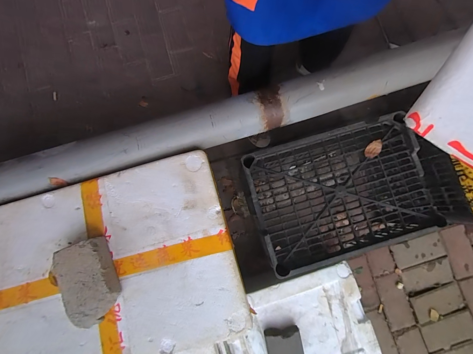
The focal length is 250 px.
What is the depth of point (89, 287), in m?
0.52
